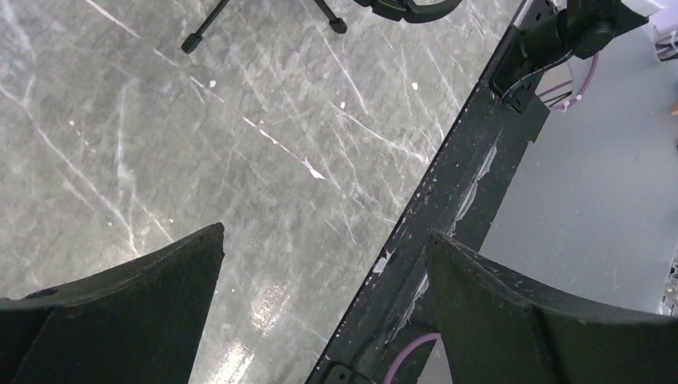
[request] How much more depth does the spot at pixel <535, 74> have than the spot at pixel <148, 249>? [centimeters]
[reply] The spot at pixel <535, 74> sits 18.8 cm further back.
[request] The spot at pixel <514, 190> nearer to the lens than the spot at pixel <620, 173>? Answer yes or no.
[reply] yes
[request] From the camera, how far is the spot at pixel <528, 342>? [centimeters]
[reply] Approximately 6.9 cm.
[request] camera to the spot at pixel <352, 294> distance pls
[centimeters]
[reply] Estimated at 38.7 cm.
